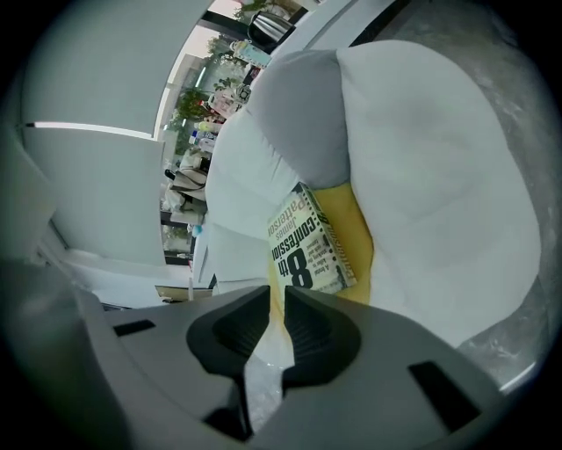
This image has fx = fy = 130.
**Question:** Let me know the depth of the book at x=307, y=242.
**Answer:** 249 millimeters.

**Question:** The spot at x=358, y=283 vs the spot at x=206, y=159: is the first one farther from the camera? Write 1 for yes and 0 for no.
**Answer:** 0

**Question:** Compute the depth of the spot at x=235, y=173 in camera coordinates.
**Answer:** 404 millimeters.

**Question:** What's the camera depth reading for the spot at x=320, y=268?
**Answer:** 211 millimeters.

